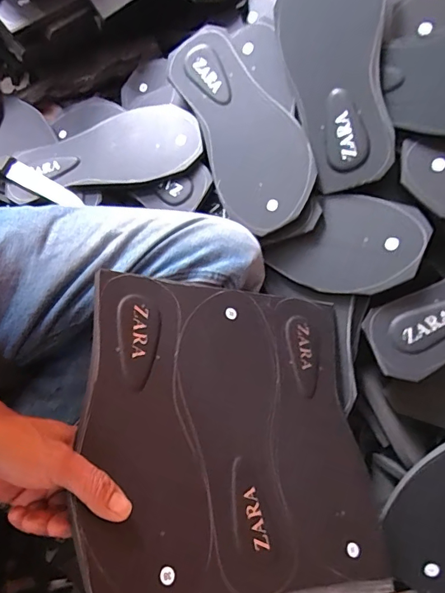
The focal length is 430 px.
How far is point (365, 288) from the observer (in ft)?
1.522

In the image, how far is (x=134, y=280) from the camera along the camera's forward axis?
363 mm

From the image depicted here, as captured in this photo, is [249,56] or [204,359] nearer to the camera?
[204,359]

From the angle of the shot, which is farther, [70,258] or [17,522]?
[70,258]

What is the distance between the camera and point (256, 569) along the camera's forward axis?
30.8 centimetres

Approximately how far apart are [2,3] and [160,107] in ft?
0.771

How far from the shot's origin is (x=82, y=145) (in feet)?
1.798

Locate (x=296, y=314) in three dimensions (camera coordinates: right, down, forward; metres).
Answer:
(0.066, 0.023, 0.442)

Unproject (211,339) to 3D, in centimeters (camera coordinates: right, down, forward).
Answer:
(-1.5, 4.2, 38.3)

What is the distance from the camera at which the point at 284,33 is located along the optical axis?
527 mm

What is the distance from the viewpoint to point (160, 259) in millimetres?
412

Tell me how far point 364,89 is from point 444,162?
10.4cm

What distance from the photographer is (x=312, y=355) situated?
434mm

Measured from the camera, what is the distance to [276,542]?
1.077ft

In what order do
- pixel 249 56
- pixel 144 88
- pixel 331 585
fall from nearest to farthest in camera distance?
pixel 331 585 → pixel 249 56 → pixel 144 88

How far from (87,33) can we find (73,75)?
54mm

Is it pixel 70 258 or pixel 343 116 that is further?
pixel 343 116

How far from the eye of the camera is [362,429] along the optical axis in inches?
19.38

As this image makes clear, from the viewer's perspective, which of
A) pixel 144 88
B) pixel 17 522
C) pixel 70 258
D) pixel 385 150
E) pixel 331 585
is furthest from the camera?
pixel 144 88

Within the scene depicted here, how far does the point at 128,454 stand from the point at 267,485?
0.122 m

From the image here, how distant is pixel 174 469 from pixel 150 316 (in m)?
0.123

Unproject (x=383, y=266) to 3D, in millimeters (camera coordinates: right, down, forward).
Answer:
(149, -24, 465)

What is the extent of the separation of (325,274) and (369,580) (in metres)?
0.282
